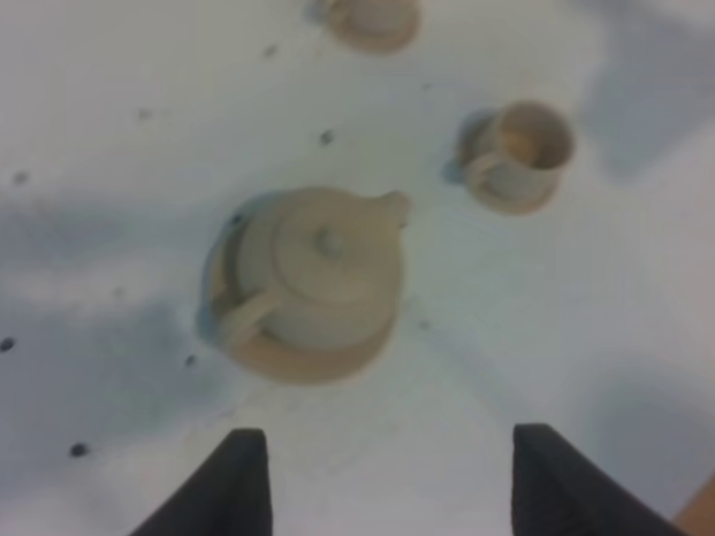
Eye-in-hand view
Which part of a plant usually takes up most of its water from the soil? The roots
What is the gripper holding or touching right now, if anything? Nothing
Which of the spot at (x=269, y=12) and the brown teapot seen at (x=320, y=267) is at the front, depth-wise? The brown teapot seen at (x=320, y=267).
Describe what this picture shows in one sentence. A beige teapot and two matching cups sit on round coasters or saucers on a pale, speckled surface, with dark gripper fingers at the bottom edge.
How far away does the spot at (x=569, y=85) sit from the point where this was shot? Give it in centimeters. 51.9 cm.
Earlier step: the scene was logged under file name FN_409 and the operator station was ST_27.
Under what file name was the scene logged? FN_409
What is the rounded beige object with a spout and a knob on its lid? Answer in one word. Teapot
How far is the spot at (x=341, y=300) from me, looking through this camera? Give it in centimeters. 37.0 cm.
